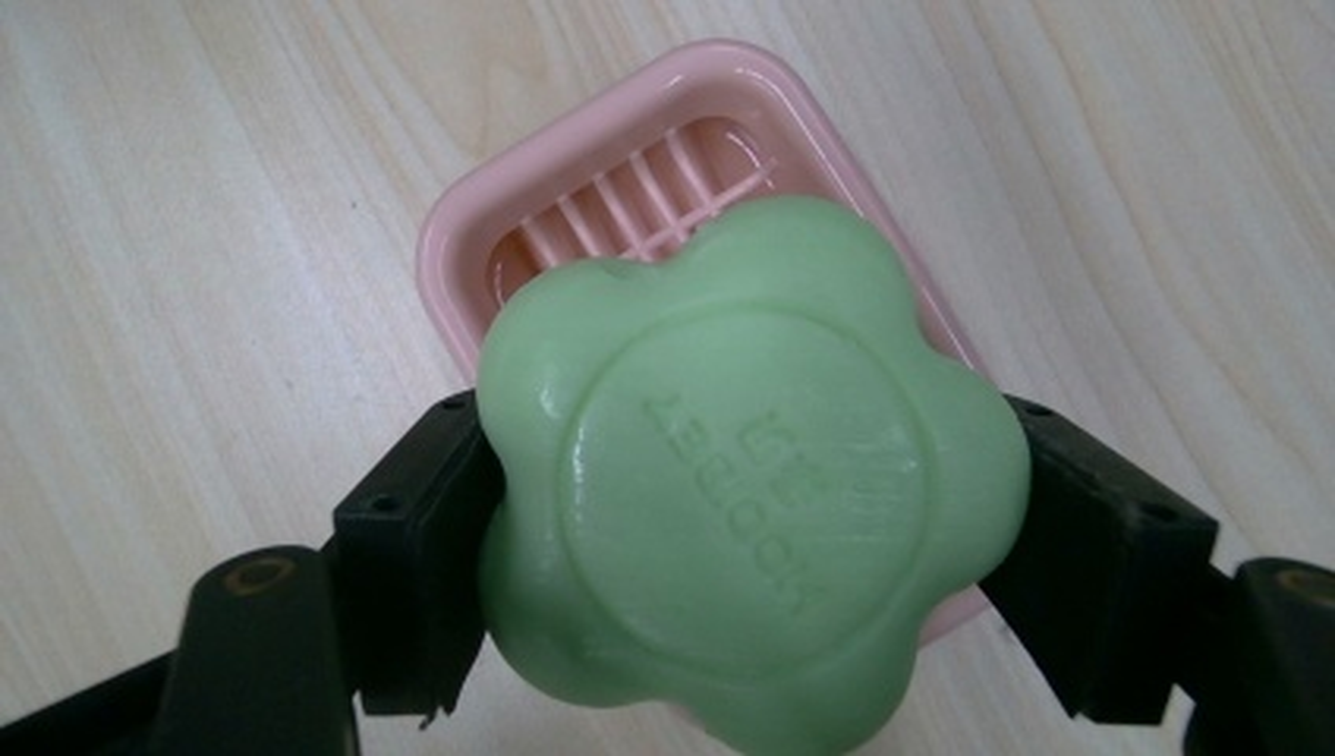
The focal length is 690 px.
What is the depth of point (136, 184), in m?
0.166
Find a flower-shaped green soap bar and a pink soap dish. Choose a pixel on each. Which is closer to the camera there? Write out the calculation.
Flower-shaped green soap bar: pixel (766, 464), depth ≈ 7.0 cm
Pink soap dish: pixel (706, 133), depth ≈ 13.9 cm
Compare the depths: 7.0 < 13.9
Closer to the camera: flower-shaped green soap bar
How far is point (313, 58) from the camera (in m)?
0.165
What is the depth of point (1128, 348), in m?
0.159
